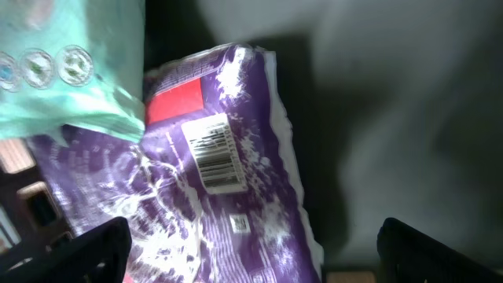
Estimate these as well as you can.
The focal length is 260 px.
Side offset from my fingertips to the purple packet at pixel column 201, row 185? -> I'd say 2.2 centimeters to the left.
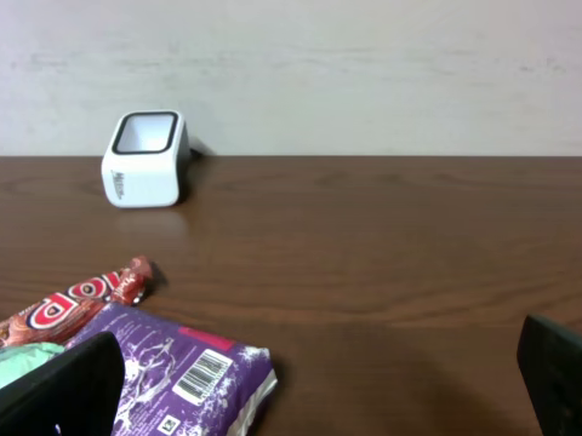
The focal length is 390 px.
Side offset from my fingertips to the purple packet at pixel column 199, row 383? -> I'd say 5.9 centimeters to the left.
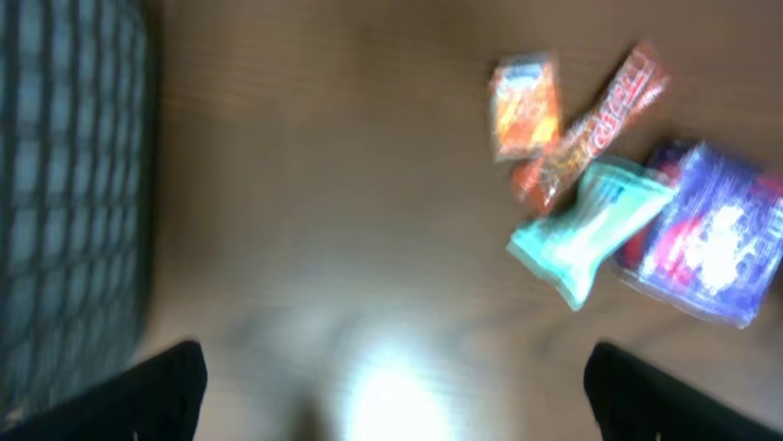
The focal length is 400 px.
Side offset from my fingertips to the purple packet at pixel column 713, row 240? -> I'd say 27.6 centimeters to the right.
